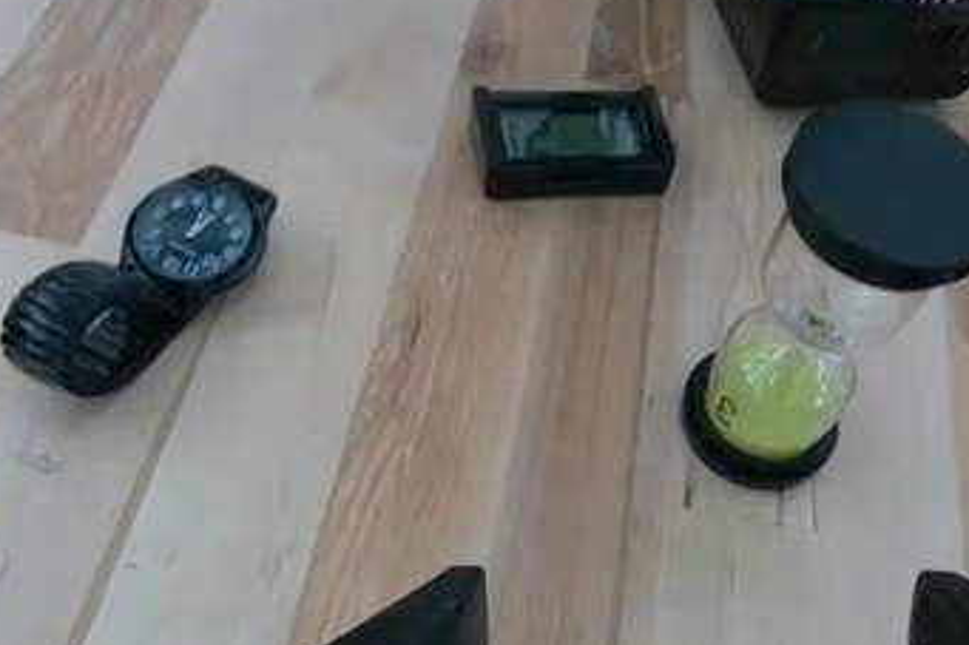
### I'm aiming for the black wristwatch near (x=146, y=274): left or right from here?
Left.

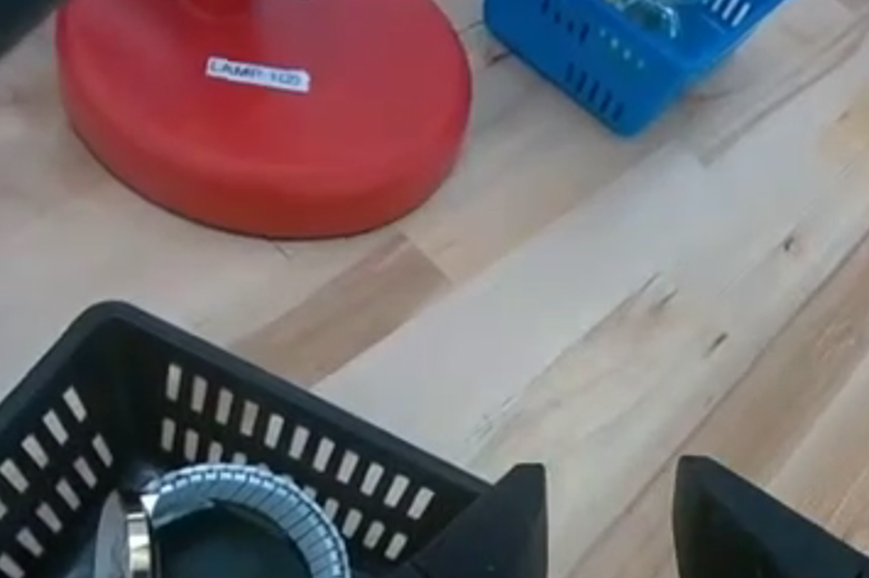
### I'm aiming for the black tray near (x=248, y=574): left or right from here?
Left.

